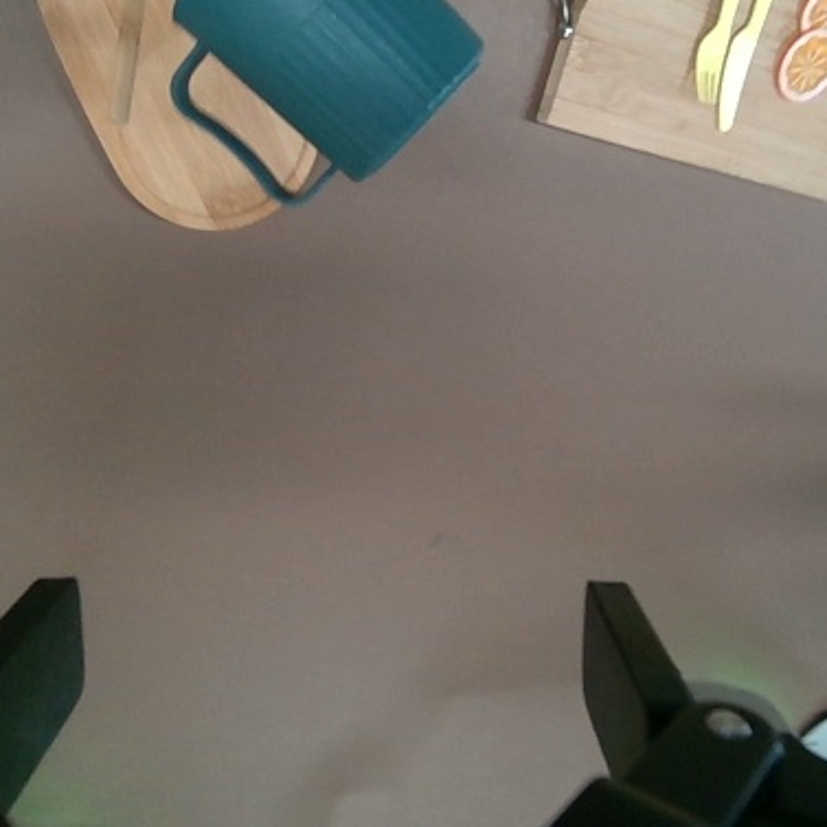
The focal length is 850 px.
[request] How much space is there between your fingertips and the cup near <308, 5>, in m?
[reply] About 0.218 m
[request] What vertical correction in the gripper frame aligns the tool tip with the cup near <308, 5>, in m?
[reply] Up: 0.157 m
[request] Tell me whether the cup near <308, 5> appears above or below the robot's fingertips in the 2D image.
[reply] Above
